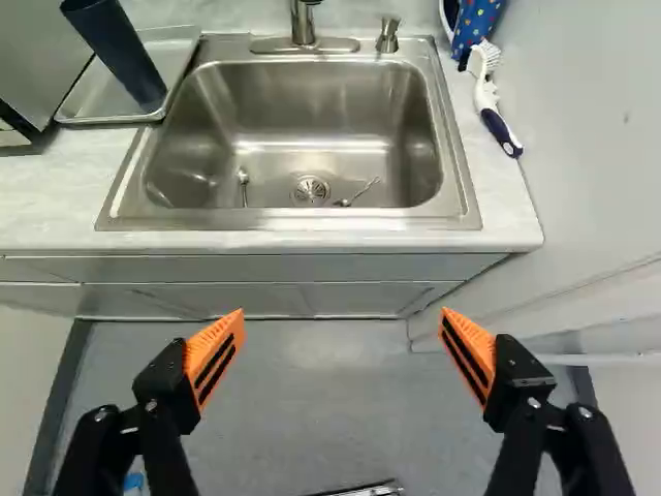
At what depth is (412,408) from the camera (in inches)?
41.87

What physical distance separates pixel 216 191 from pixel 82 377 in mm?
1183

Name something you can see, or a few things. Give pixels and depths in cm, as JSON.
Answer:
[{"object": "white-and-blue brush", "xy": [488, 98], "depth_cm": 49.0}, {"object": "tap", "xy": [303, 24], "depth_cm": 52.7}, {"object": "drain", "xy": [309, 189], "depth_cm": 69.2}, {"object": "dark cup", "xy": [117, 53], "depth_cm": 41.8}, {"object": "tray", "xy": [75, 102], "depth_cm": 48.9}, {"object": "sink", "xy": [471, 206], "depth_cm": 40.9}]

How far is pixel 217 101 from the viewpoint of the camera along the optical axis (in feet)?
2.063

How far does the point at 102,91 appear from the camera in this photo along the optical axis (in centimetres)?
53.3

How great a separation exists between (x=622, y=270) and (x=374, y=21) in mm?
720

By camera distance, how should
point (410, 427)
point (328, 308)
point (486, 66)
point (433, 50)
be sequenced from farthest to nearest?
point (410, 427), point (328, 308), point (433, 50), point (486, 66)

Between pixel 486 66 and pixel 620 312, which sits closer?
pixel 620 312

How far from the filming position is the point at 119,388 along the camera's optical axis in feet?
3.485

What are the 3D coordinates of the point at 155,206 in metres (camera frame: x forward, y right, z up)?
(0.415, -0.312, 0.088)

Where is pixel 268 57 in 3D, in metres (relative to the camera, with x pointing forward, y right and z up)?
(0.573, -0.168, 0.471)

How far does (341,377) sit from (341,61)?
1129 millimetres

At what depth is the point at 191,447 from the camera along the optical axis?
991mm

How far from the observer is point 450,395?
1.084 meters

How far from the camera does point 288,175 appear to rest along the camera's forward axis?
2.313 feet

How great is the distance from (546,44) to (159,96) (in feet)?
2.344

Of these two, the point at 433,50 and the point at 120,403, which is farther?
the point at 120,403

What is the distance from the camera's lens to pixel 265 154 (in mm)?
718
